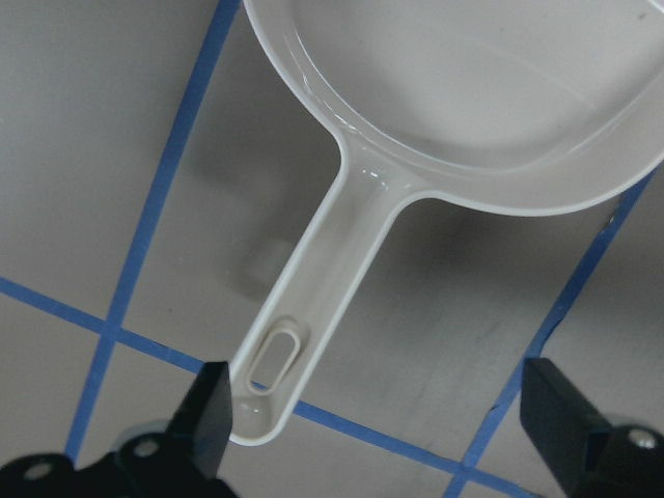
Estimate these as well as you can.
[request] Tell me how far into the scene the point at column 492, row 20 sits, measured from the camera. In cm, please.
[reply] 24.2 cm
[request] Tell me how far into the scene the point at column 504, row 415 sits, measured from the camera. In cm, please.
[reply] 30.2 cm
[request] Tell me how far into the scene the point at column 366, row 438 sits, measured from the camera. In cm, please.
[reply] 30.6 cm
